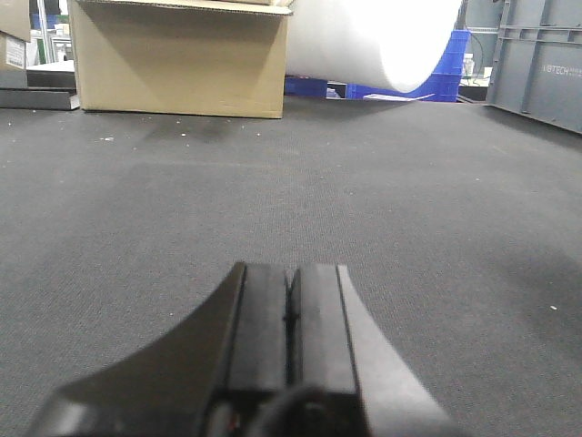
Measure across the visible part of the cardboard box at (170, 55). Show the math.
Real size ~ 42.1 cm
Endpoints: (75, 51), (284, 61)
Apparent size = sqrt((284 - 75)**2 + (61 - 51)**2) = 209 px
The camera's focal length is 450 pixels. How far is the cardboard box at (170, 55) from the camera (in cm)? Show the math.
Distance from the camera = focal length * real size / apparent size = 450 * 42.1 / 209 = 90.6 cm
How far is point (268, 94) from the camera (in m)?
0.984
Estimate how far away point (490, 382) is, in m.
0.287
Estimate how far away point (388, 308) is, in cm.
35.6
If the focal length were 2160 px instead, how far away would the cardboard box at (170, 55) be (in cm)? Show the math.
Distance from the camera = focal length * real size / apparent size = 2160 * 42.1 / 209 = 435.1 cm
